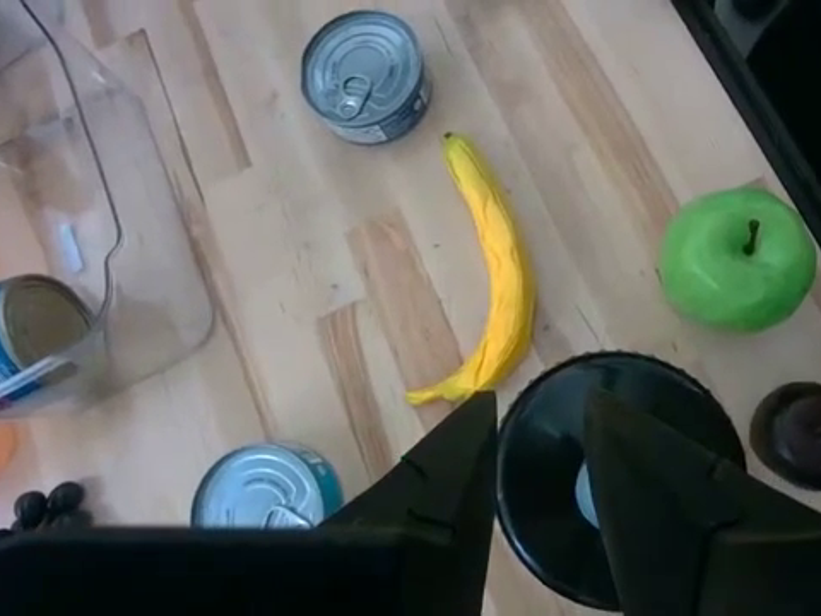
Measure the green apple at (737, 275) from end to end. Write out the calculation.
Actual size: about 7.4 cm
Edges: (737, 189), (737, 329)
Size in the image = 329 - 189 = 140 px
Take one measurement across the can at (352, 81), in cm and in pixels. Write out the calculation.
Actual size: about 8.3 cm
Edges: (306, 97), (423, 58)
Size in the image = sqrt((423 - 306)^2 + (97 - 58)^2) = 123 px
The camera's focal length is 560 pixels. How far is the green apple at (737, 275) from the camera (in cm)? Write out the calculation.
Distance from the camera = focal length * actual size / size in the image = 560 * 7.4 / 140 = 29.6 cm
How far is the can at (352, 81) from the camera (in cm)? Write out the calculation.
Distance from the camera = focal length * actual size / size in the image = 560 * 8.3 / 123 = 37.8 cm
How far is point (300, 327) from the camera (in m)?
0.377
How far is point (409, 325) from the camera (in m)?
0.367
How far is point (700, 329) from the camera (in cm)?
34.3
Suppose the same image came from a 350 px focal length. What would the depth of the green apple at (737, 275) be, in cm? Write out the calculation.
Distance from the camera = focal length * actual size / size in the image = 350 * 7.4 / 140 = 18.5 cm
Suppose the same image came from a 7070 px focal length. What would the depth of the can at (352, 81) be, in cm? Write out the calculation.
Distance from the camera = focal length * actual size / size in the image = 7070 * 8.3 / 123 = 477.1 cm
